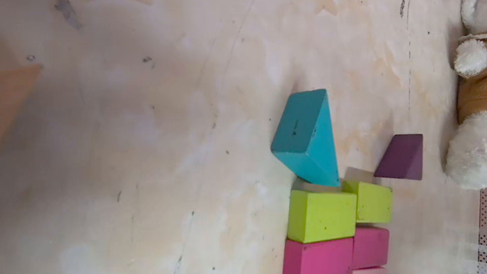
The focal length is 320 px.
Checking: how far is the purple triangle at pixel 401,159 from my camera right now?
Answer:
29.1 cm.
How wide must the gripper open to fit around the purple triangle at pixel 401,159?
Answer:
Close to 3.4 cm.
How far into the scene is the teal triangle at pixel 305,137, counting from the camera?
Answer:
18.1 cm, roughly.
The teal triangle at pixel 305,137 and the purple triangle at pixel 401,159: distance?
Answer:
~14.8 cm
